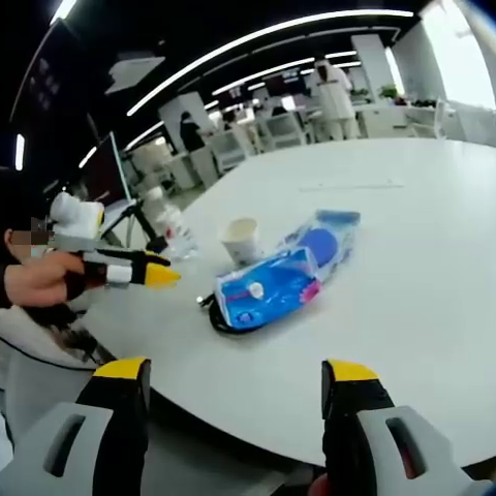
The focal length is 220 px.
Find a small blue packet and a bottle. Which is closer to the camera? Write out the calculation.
Small blue packet: at (255, 295), depth ≈ 28.1 cm
Bottle: at (163, 214), depth ≈ 44.3 cm
Compare the depths: 28.1 < 44.3
Closer: small blue packet
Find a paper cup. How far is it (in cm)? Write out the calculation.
Position in the image: (239, 238)
Edges: (224, 245), (257, 238)
Apparent size = √((257 - 224)² + (245 - 238)²) = 34 px
True size ≈ 5.2 cm
Distance from the camera = focal length × true size / apparent size = 220 × 5.2 / 34 = 33.6 cm
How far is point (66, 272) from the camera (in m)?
0.227
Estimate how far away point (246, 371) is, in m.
0.237
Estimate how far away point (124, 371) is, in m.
0.086
